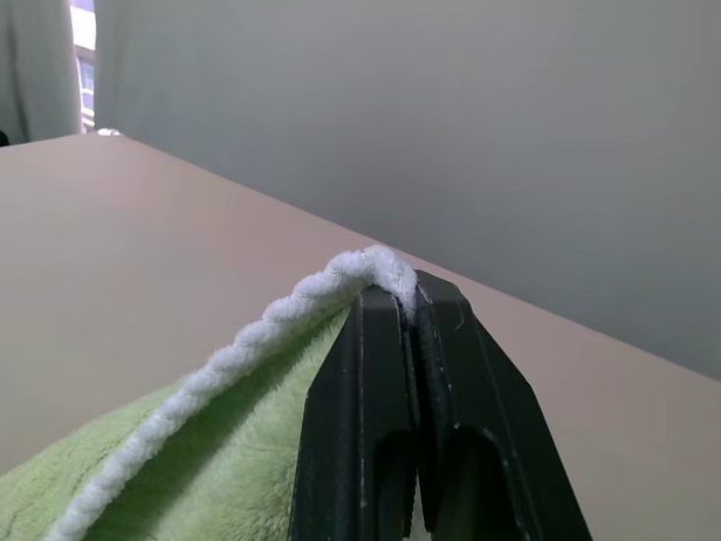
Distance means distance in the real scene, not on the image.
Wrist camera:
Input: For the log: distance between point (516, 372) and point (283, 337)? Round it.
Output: 2 in
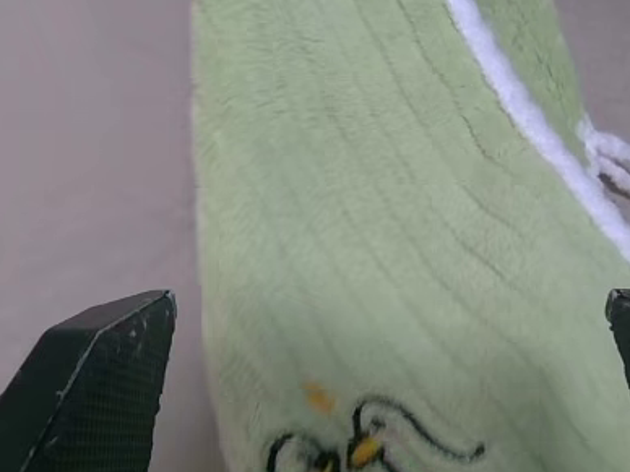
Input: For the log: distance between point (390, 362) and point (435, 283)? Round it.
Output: 1 in
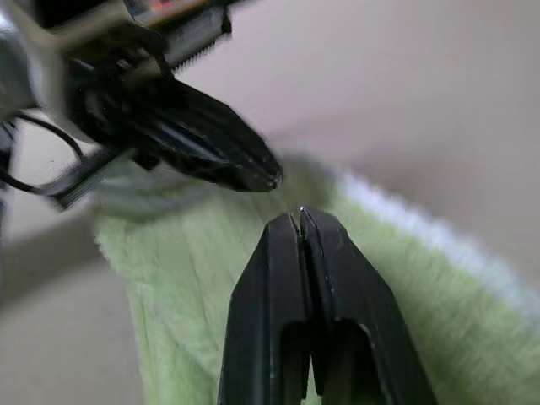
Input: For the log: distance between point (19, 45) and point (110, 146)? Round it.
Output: 2 in
